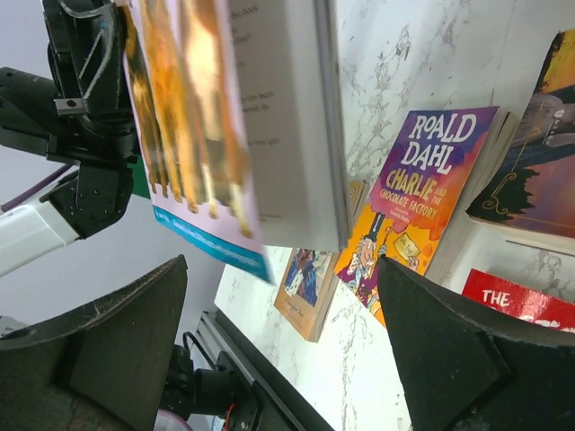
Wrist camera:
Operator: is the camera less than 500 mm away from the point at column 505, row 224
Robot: Yes.
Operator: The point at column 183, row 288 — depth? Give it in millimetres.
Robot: 144
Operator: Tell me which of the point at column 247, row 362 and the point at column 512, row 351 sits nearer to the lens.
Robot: point at column 512, row 351
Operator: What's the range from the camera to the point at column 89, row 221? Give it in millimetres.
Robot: 353
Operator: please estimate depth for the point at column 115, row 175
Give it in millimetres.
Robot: 346
